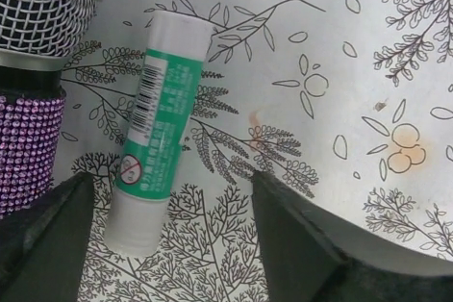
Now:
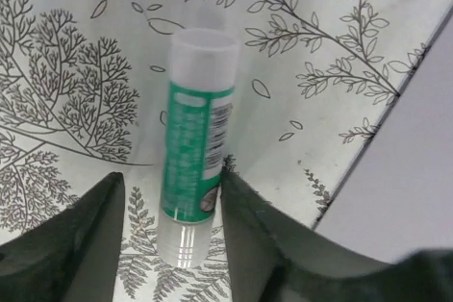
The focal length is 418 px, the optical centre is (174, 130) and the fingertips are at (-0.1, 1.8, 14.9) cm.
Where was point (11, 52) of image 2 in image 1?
[212, 241]
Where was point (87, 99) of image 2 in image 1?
[264, 291]
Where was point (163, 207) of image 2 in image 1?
out of view
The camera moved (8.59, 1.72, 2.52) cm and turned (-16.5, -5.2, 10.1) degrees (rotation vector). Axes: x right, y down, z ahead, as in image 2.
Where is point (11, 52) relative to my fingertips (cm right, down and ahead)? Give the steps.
Match in image 1: (212, 241)
Lens distortion: small
Corrected for the turn = (212, 241) rotated by (16.5, 5.2, -10.1) degrees = (257, 108)
Parallax in x = 257 - 11 = 246 px
Pixels from centre = 257 - 174 = 83 px
Depth = (focal length * move right - pixels from centre * move ahead) / parallax = (418 * 8.59 - 83 * 2.52) / 246 = (3590.62 - 209.16) / 246 = 3381.46 / 246 = 13.7 cm
Right of the camera = (x - centre x) * depth / focal length = (11 - 174) * 13.7 / 418 = -5.3 cm
Down from the camera = (y - centre y) * depth / focal length = (52 - 130) * 13.7 / 418 = -2.6 cm
From the fingertips = (right, down, depth) - fingertips = (-5.3, -2.6, 13.7) - (-0.1, 1.8, 14.9) = (-5.2, -4.4, -1.2) cm
Between the fingers? no
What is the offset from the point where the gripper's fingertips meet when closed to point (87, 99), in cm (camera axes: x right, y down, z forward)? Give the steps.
Match in image 1: (264, 291)
Lens distortion: small
Corrected for the turn = (264, 291) rotated by (16.5, 5.2, -10.1) degrees = (314, 146)
Parallax in x = 314 - 87 = 227 px
Pixels from centre = 314 - 174 = 140 px
Depth = (focal length * move right - pixels from centre * move ahead) / parallax = (418 * 8.59 - 140 * 2.52) / 227 = (3590.62 - 352.8) / 227 = 3237.82 / 227 = 14.3 cm
Right of the camera = (x - centre x) * depth / focal length = (87 - 174) * 14.3 / 418 = -3.0 cm
Down from the camera = (y - centre y) * depth / focal length = (99 - 130) * 14.3 / 418 = -1.1 cm
From the fingertips = (right, down, depth) - fingertips = (-3.0, -1.1, 14.3) - (-0.1, 1.8, 14.9) = (-2.9, -2.9, -0.6) cm
Between the fingers? no
